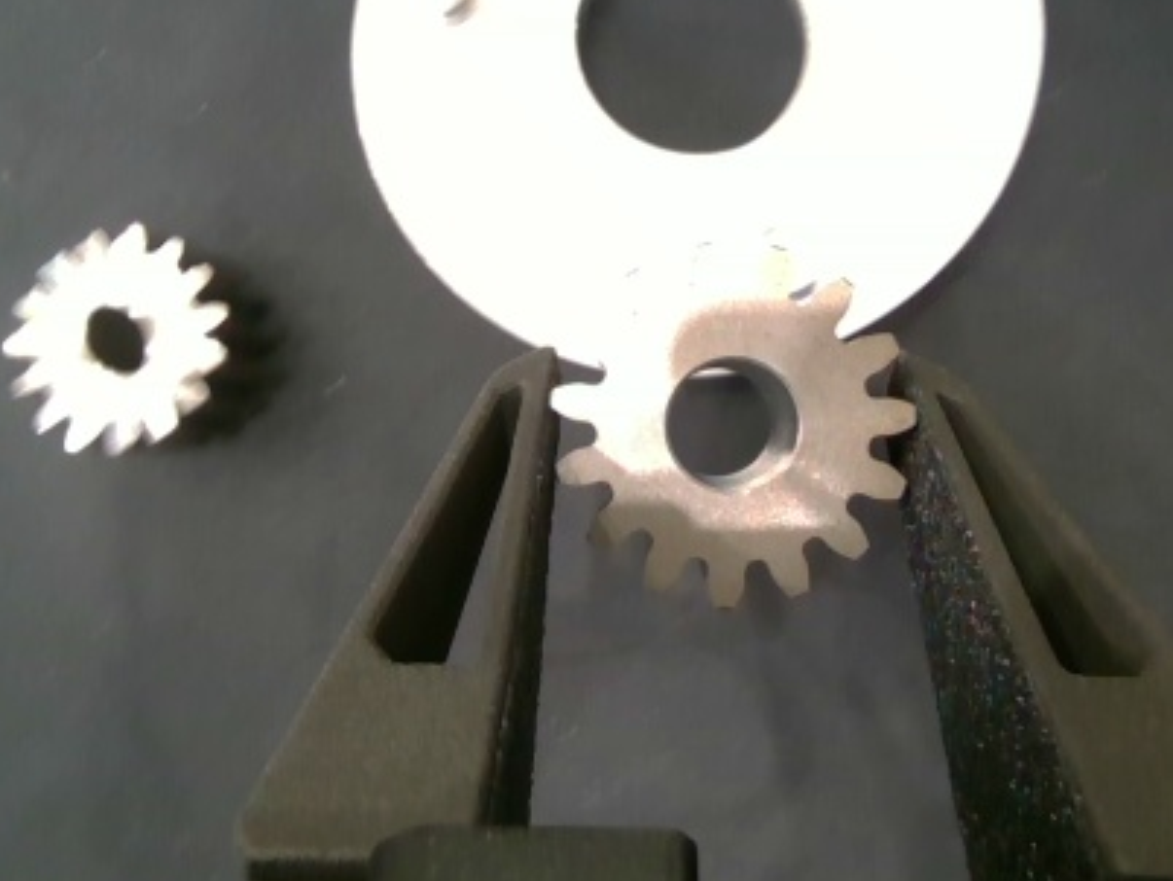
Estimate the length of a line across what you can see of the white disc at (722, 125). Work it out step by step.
True span ~ 13.5 cm
Endpoints: (360, 125), (1028, 125)
Apparent span = 1028 - 360 = 668 px
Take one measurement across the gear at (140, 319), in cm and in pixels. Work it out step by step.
True span ~ 4.2 cm
Endpoints: (38, 412), (198, 267)
Apparent span = sqrt((198 - 38)**2 + (412 - 267)**2) = 216 px
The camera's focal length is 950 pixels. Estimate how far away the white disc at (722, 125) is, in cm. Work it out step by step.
Depth = focal length * true span / apparent span = 950 * 13.5 / 668 = 19.2 cm
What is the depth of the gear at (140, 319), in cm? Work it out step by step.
Depth = focal length * true span / apparent span = 950 * 4.2 / 216 = 18.5 cm
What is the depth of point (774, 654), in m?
0.196
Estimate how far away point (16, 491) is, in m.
0.205
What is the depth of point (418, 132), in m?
0.195
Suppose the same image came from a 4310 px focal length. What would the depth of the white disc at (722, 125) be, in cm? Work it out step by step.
Depth = focal length * true span / apparent span = 4310 * 13.5 / 668 = 87.1 cm
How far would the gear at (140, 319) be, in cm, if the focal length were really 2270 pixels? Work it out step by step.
Depth = focal length * true span / apparent span = 2270 * 4.2 / 216 = 44.1 cm
